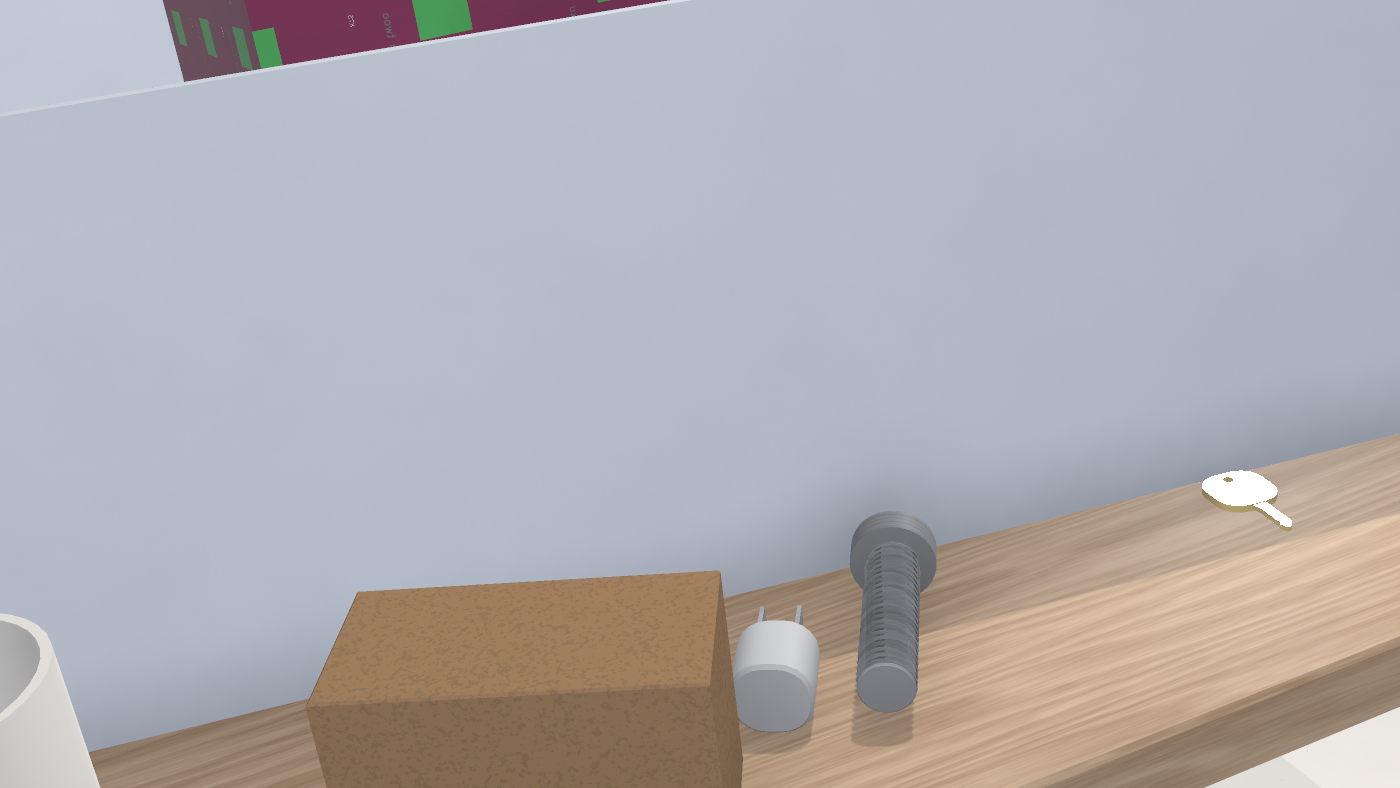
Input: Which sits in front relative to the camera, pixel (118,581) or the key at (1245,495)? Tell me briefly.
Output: Pixel (118,581) is closer.
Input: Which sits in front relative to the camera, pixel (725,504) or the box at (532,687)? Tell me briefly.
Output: The box at (532,687) is closer.
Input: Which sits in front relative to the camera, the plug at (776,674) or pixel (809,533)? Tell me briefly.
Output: The plug at (776,674) is closer.
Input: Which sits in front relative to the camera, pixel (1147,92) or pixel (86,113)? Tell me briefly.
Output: Pixel (86,113) is closer.
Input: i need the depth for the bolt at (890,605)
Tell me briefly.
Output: Close to 542 mm.
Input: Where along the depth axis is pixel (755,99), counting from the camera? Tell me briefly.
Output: 529 mm.
